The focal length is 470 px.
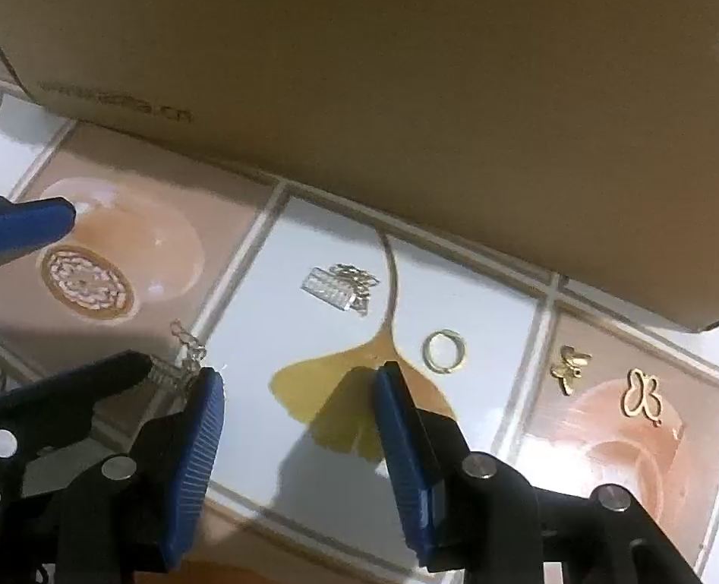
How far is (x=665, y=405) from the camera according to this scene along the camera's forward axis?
0.447 ft

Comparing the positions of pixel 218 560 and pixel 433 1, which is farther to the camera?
pixel 218 560

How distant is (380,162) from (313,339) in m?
0.054

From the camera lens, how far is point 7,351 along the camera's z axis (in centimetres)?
12.3

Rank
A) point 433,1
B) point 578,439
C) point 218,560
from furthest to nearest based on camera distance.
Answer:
point 578,439, point 218,560, point 433,1

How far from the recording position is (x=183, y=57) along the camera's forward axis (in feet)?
0.351

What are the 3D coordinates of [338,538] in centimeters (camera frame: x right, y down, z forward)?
(-0.4, 6.8, 11.6)

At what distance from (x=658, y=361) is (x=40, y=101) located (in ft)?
0.870

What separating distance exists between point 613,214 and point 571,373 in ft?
0.175

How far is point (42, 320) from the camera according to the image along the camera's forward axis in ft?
0.421

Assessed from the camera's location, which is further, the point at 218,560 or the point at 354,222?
the point at 354,222

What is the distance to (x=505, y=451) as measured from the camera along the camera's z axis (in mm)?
128

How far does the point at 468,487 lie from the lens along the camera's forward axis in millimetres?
78

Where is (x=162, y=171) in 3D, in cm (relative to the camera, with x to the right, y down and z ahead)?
(-7.0, -4.3, 15.2)

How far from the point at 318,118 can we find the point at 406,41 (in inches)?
1.56

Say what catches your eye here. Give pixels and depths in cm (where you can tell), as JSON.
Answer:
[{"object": "silver chain", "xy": [191, 358]}, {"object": "cardboard box", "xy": [417, 69], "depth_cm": 9.1}, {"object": "patterned table", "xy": [482, 303], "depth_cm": 14.4}, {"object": "gold ring", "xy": [445, 351]}, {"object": "gold butterfly charm", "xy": [569, 365], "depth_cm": 13.9}]

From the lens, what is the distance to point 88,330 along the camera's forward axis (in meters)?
0.130

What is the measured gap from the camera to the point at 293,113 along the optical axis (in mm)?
119
